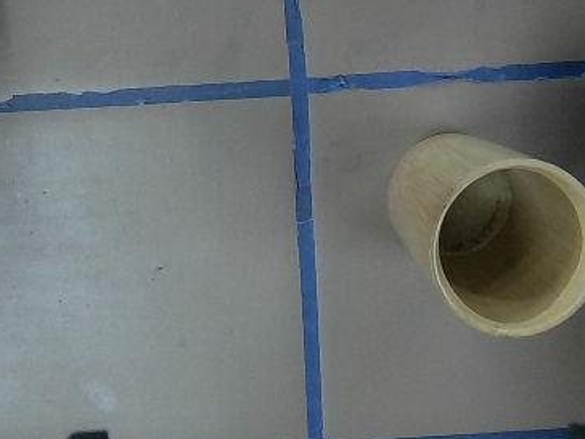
How far from the camera would you say point column 85, row 26 is?
43.6 cm or so.
How far is point column 505, row 97 located from point column 76, row 280?
I'd say 29.0 cm.
What's the distance from my viewpoint to point column 296, row 79?
Approximately 44.5 cm.
How far does point column 76, row 10 lie from the point of view of this shot?
The depth is 43.4 cm.
Camera-to-point column 156, row 209 range?
Roughly 46.2 cm.
Tell me how far into the scene point column 391, row 82 sits, measured from the camera.
I'd estimate 44.6 cm.
What's the depth to point column 505, row 97?
It's roughly 44.9 cm from the lens.
